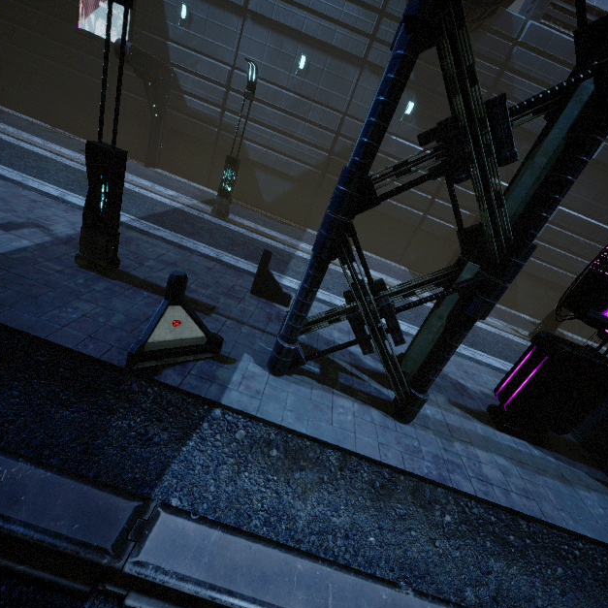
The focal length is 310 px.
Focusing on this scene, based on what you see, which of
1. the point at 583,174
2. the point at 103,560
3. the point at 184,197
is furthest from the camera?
the point at 583,174

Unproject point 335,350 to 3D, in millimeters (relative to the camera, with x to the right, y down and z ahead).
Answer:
(551, 824, 5535)

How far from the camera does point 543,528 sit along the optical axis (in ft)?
16.7

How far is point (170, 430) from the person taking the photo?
15.2ft

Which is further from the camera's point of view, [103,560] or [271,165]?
[271,165]

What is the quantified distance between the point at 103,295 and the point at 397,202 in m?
15.3

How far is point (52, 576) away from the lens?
10.4ft

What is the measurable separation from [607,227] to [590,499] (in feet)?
55.2

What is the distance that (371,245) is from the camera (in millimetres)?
18220

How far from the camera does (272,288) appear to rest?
8.12 m

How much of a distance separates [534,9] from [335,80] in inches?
352

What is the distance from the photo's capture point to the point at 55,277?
5.89 meters

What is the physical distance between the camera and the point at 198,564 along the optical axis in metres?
3.25

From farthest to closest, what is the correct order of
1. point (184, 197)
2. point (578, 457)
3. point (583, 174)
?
point (583, 174), point (184, 197), point (578, 457)

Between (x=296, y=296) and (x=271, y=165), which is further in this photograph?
(x=271, y=165)

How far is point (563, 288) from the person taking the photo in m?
18.1

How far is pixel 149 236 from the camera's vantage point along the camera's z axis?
9.11 meters

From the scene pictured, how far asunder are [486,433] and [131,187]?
14.5 meters

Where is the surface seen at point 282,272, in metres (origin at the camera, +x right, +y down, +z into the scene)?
(-0.72, -1.05, 10.40)

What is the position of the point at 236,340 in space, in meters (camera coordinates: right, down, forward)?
(-1.36, 0.73, 6.22)

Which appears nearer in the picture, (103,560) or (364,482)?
(103,560)

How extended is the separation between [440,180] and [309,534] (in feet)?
55.6

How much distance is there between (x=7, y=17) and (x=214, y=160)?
11.8 metres
